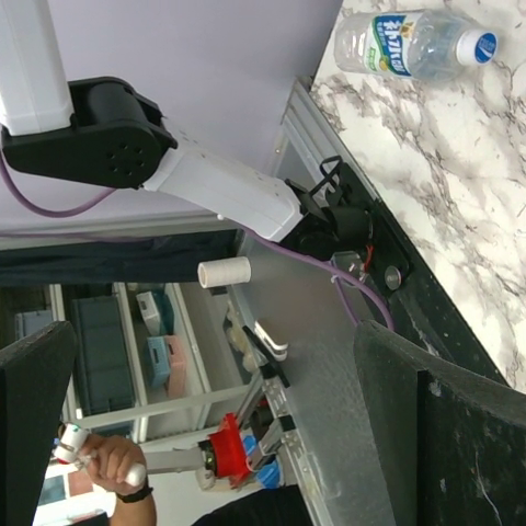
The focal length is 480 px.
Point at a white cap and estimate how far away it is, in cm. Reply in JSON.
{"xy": [477, 44], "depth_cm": 41.3}
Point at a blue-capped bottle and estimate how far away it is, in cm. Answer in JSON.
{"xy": [412, 44], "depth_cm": 45.3}
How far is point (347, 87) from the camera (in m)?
0.661
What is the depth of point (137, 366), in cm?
227.6
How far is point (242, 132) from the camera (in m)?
0.841
